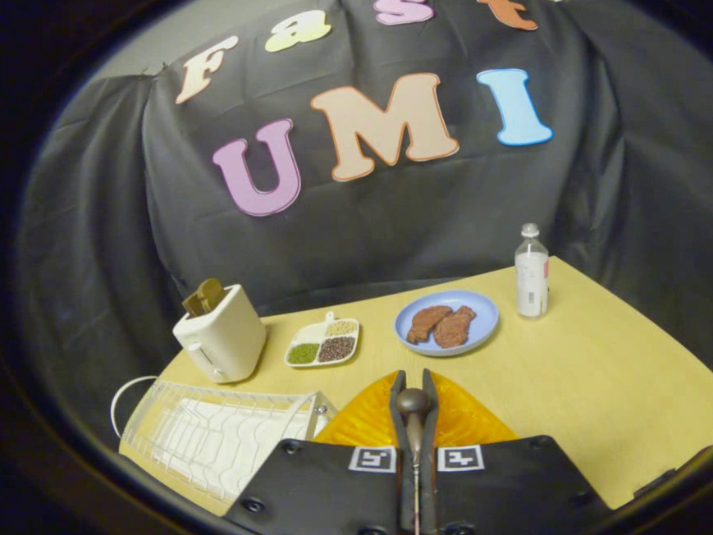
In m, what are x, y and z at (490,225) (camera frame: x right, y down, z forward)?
(0.355, -0.134, 0.651)

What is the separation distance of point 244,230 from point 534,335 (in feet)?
2.715

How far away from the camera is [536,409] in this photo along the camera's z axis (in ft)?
0.788

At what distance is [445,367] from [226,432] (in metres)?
0.410

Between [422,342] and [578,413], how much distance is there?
0.980 ft

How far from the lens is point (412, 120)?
61.0 centimetres

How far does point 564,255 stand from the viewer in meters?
0.613

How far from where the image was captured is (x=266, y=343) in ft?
2.030

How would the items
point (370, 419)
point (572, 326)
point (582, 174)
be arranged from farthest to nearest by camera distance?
1. point (582, 174)
2. point (572, 326)
3. point (370, 419)

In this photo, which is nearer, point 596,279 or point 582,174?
point 582,174

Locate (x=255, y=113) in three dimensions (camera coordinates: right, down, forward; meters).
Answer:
(-0.346, -0.532, 0.659)

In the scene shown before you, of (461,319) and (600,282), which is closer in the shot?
(461,319)

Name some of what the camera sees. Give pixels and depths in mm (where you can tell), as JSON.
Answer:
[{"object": "white wire dish rack", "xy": [213, 435]}, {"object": "white toaster", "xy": [221, 336], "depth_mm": 459}, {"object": "blue plate", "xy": [447, 322], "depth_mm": 463}, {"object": "table", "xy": [607, 373], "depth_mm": 223}, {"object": "orange plate", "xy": [369, 422], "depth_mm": 85}, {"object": "spoon", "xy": [413, 410], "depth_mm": 89}]

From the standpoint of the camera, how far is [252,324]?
59.8cm

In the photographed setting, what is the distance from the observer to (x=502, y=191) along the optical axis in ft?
2.007

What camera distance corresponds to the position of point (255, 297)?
887mm

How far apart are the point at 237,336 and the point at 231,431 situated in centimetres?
22.7

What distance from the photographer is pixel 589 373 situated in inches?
9.54
